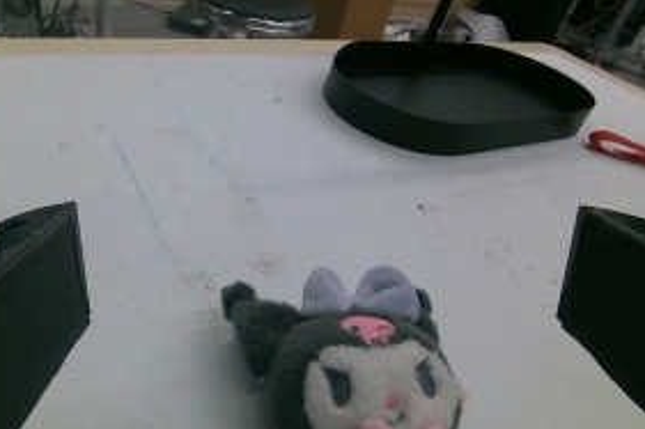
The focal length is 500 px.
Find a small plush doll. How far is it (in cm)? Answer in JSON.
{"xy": [345, 354], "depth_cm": 16.2}
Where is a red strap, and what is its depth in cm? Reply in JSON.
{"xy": [625, 150], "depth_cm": 47.6}
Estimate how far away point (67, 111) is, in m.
0.340
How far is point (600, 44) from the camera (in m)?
3.081
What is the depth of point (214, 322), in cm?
22.4
